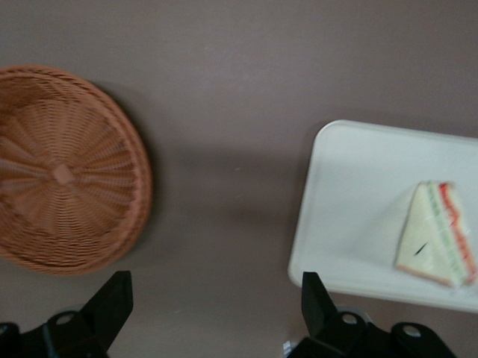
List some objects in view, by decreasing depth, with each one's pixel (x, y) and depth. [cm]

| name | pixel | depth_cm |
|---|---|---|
| brown wicker basket | [75, 185] | 43.5 |
| white tray | [362, 179] | 42.6 |

